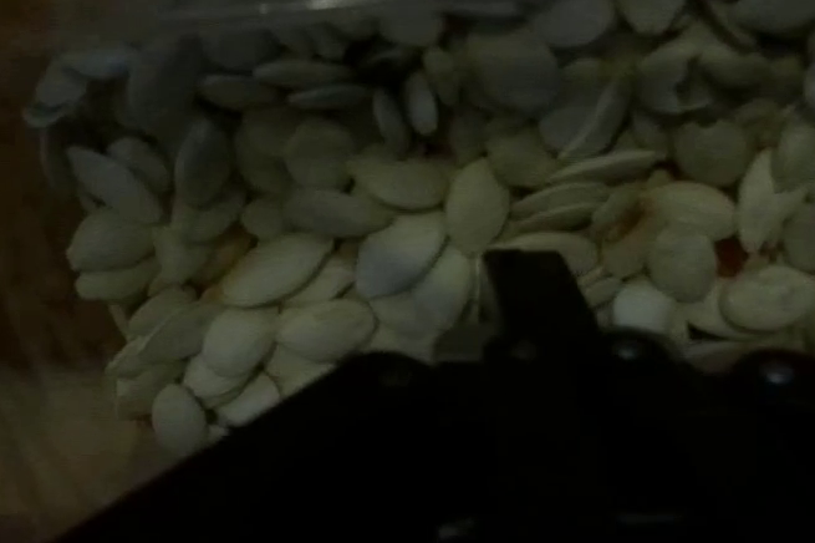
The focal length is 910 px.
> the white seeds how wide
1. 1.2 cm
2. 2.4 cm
1
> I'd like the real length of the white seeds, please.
2.0 cm
